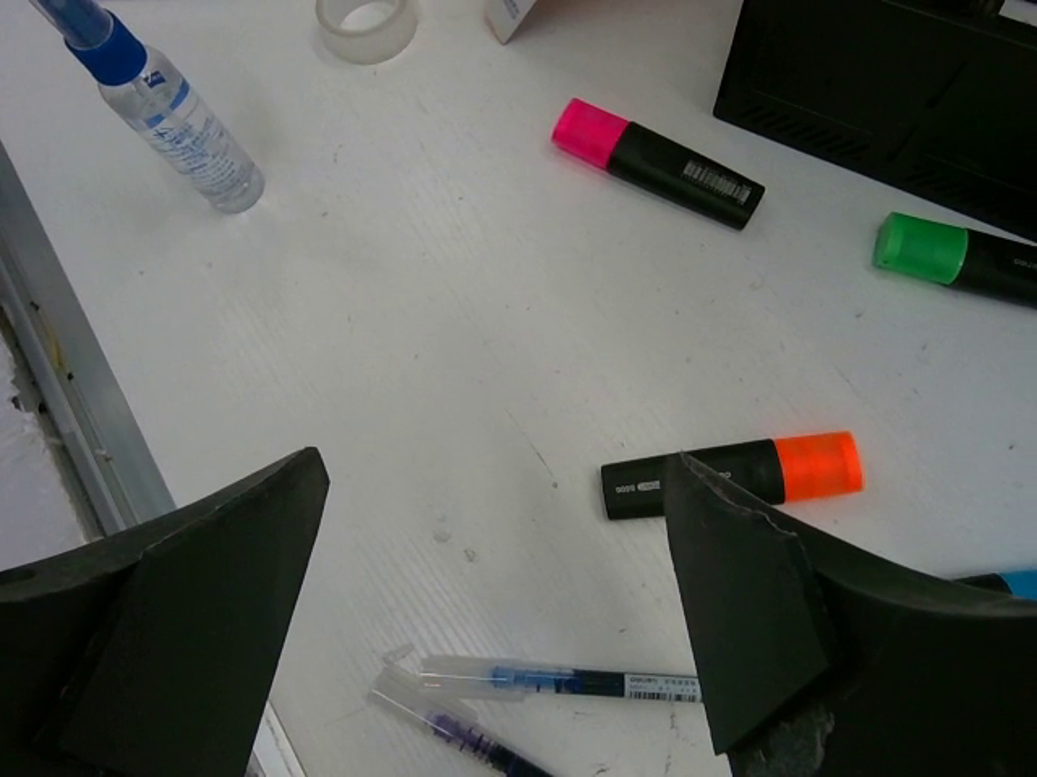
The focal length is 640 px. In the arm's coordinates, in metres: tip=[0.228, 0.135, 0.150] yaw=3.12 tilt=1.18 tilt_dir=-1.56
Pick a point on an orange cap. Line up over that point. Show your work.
Orange cap: at (819, 462)
Spot straight below the gripper: (531, 525)
Offset right in the picture ≈ 0.119 m
Offset up in the picture ≈ 0.023 m
Picture right, in the arm's axes = (cos(yaw), sin(yaw)) = (cos(3.12), sin(3.12)) = (-1.000, 0.022)
Picture up, in the arm's axes = (-sin(yaw), cos(yaw)) = (-0.022, -1.000)
Move = offset right × picture right + offset up × picture up = 0.119 × (-1.000, 0.022) + 0.023 × (-0.022, -1.000) = (-0.120, -0.020) m
Target = tip + move = (0.228, 0.135) + (-0.120, -0.020) = (0.108, 0.115) m
Distance to move = √((-0.120)² + (-0.020)²) = 0.122 m
Lined up to begin with (within 0.02 m)? 0.122 ≥ 0.02, so no
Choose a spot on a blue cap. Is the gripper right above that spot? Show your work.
Blue cap: at (117, 60)
Spot straight below the gripper: (531, 525)
Offset right in the picture ≈ -0.154 m
Offset up in the picture ≈ 0.167 m
Picture right, in the arm's axes = (cos(yaw), sin(yaw)) = (cos(3.12), sin(3.12)) = (-1.000, 0.022)
Picture up, in the arm's axes = (-sin(yaw), cos(yaw)) = (-0.022, -1.000)
Move = offset right × picture right + offset up × picture up = -0.154 × (-1.000, 0.022) + 0.167 × (-0.022, -1.000) = (0.150, -0.170) m
Target = tip + move = (0.228, 0.135) + (0.150, -0.170) = (0.378, -0.035) m
Distance to move = √(0.150² + (-0.170)²) = 0.227 m
Lined up (within 0.02 m)? 0.227 ≥ 0.02, so no
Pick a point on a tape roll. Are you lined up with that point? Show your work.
Tape roll: at (376, 44)
Spot straight below the gripper: (531, 525)
Offset right in the picture ≈ -0.084 m
Offset up in the picture ≈ 0.255 m
Picture right, in the arm's axes = (cos(yaw), sin(yaw)) = (cos(3.12), sin(3.12)) = (-1.000, 0.022)
Picture up, in the arm's axes = (-sin(yaw), cos(yaw)) = (-0.022, -1.000)
Move = offset right × picture right + offset up × picture up = -0.084 × (-1.000, 0.022) + 0.255 × (-0.022, -1.000) = (0.078, -0.257) m
Target = tip + move = (0.228, 0.135) + (0.078, -0.257) = (0.306, -0.122) m
Distance to move = √(0.078² + (-0.257)²) = 0.269 m
Lined up (within 0.02 m)? 0.269 ≥ 0.02, so no
